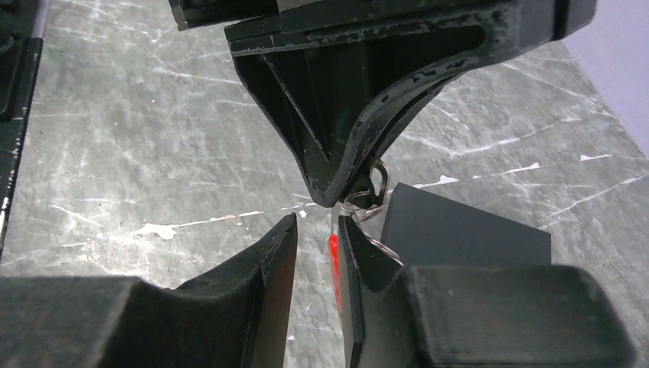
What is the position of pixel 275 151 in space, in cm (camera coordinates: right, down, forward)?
(-5.8, -3.3, 35.4)

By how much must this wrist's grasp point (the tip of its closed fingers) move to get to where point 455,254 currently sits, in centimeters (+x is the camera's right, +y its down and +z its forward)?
(12.0, 4.7, 15.4)

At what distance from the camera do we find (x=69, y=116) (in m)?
0.341

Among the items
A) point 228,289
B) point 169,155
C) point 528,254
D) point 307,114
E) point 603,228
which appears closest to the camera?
point 228,289

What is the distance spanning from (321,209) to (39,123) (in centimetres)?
29.9

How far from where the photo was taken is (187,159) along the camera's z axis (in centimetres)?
33.6

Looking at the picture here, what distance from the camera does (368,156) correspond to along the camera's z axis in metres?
0.130

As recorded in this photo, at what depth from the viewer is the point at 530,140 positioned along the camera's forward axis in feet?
1.347

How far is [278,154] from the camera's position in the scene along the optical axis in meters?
0.353

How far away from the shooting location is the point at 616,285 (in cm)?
33.7

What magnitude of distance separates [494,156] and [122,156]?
0.407 meters

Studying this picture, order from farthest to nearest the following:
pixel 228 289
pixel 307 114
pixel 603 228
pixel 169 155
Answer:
pixel 603 228 → pixel 169 155 → pixel 307 114 → pixel 228 289

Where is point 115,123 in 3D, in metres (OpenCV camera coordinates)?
(-0.224, -0.062, 0.344)

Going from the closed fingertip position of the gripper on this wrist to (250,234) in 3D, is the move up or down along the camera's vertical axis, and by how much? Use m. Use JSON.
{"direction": "down", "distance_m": 0.030}

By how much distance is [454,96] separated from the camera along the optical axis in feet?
1.397

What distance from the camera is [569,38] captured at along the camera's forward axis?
0.503 m

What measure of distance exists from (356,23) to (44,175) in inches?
14.33

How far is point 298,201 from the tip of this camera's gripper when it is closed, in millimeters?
185

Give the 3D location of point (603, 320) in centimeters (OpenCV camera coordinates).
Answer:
(2.6, 1.3, 3.1)

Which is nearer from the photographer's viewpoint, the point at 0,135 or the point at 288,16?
the point at 288,16

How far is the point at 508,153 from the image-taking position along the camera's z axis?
0.397 meters

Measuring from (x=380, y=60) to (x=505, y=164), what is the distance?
1.183ft

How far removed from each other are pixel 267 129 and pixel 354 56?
0.281 m

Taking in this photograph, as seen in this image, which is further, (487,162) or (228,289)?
(487,162)

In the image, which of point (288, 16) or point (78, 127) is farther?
point (78, 127)

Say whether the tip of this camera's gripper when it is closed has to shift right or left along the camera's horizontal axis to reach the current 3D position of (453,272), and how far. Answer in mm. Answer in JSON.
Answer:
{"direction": "right", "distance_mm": 19}
